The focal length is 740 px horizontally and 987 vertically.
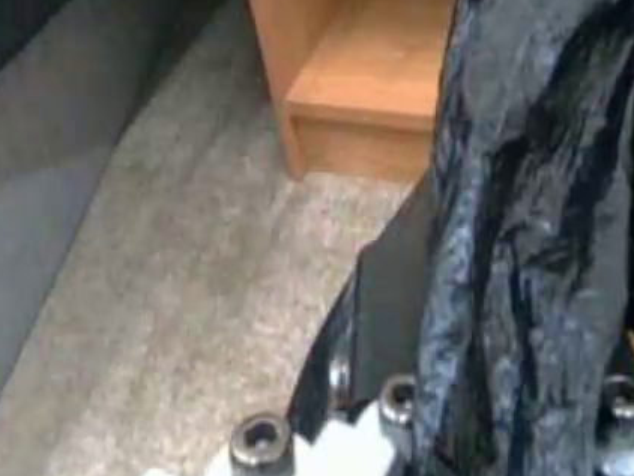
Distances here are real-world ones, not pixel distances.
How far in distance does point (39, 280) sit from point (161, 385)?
15.4 centimetres

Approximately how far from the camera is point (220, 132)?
787mm

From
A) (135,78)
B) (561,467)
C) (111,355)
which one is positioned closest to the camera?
(561,467)

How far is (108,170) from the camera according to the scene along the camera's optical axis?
30.97 inches

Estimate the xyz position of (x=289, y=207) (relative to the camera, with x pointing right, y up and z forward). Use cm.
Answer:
(-2.4, 2.1, 68.9)

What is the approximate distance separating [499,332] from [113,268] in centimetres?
63.6

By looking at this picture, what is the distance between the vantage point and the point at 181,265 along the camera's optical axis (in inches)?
26.57

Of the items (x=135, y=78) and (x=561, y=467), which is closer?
(x=561, y=467)

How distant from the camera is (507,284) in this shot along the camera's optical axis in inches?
3.64

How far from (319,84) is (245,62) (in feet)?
0.681

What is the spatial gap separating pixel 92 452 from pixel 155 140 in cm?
30.9

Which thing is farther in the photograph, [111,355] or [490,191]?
[111,355]

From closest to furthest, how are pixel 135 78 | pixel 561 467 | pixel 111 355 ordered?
pixel 561 467 < pixel 111 355 < pixel 135 78

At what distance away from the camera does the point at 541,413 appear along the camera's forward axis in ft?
0.288

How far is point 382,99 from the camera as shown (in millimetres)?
645

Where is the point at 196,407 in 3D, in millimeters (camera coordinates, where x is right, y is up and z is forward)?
(-90, -97, 571)

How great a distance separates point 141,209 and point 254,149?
118mm

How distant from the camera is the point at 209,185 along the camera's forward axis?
0.737 metres

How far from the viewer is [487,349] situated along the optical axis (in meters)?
0.091

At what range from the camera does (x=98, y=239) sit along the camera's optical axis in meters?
0.721

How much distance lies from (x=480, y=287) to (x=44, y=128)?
0.634 metres

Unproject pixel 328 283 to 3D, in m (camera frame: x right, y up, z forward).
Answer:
(0.011, -0.028, 0.619)
